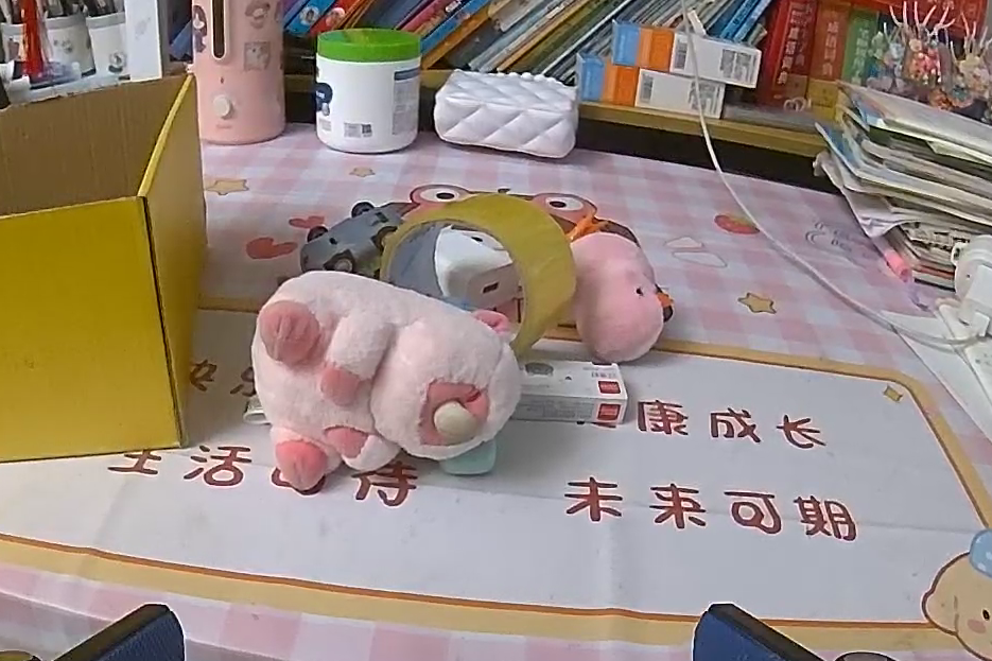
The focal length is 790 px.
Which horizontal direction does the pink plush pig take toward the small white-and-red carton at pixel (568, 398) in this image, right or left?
right
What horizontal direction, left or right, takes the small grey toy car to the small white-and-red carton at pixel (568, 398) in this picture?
right
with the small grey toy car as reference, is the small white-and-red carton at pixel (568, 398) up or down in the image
down
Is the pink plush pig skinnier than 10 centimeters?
yes
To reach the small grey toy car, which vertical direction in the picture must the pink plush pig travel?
up
